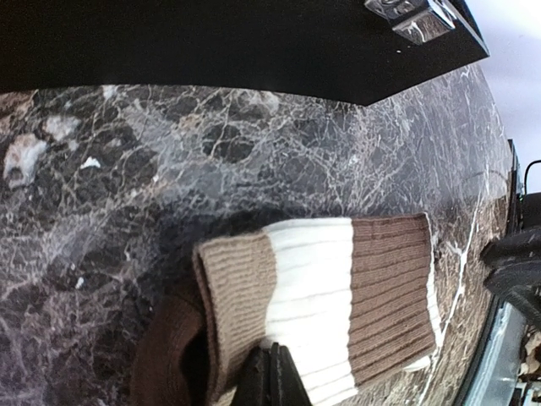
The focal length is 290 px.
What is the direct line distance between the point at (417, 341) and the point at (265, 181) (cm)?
12.0 centimeters.
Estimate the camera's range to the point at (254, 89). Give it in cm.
11.0 centimeters.
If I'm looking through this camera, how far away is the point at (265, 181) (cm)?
10.9 centimeters.
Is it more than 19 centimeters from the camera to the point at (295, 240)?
No.
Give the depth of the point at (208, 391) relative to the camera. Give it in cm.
7.2 centimeters.
